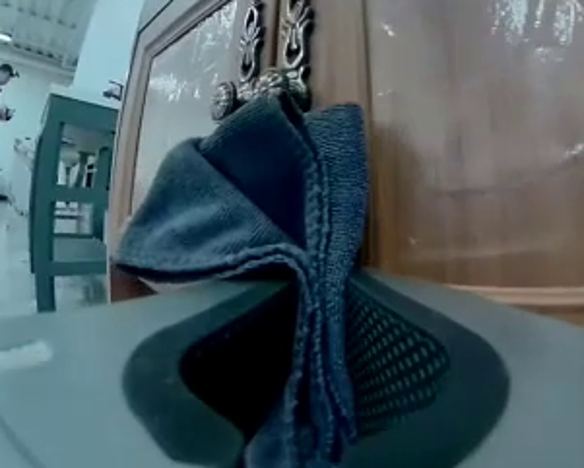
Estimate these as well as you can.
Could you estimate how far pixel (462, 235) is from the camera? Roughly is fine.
I'd estimate 12 cm.
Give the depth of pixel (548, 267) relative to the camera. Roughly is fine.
Roughly 9 cm from the viewpoint.
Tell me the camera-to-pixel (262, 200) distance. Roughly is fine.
That's 11 cm.
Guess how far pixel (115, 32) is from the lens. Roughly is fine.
It's about 257 cm away.
